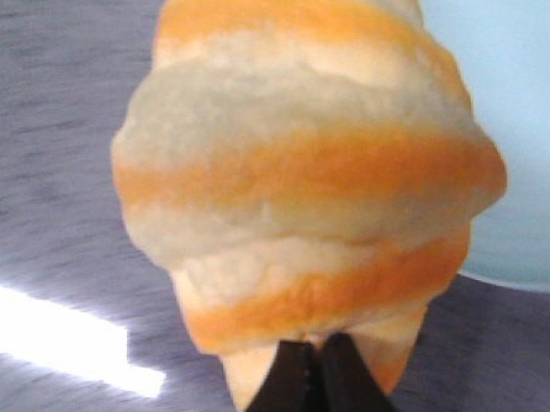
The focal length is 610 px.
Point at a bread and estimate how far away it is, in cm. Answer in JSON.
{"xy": [305, 164], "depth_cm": 11.5}
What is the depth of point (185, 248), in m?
0.119
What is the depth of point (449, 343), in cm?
25.1
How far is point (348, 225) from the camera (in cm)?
12.0
